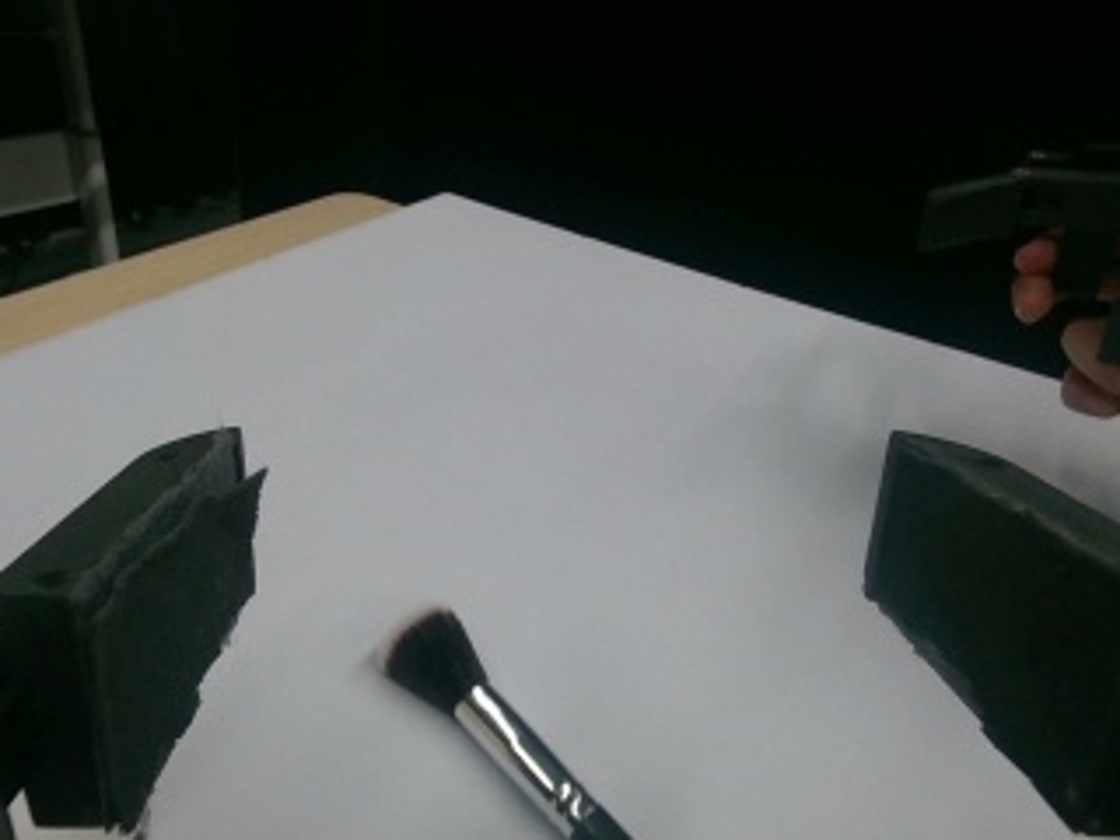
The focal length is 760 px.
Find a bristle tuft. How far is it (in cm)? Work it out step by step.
Location: (428, 656)
Edges: (402, 626), (466, 690)
Size in pixels = sqrt((466 - 402)^2 + (690 - 626)^2) = 91 px
True size ≈ 2.7 cm
Depth = focal length * true size / size in pixels = 760 * 2.7 / 91 = 22.5 cm
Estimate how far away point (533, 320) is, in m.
0.457
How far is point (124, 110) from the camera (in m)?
1.804
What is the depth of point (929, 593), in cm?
8.2
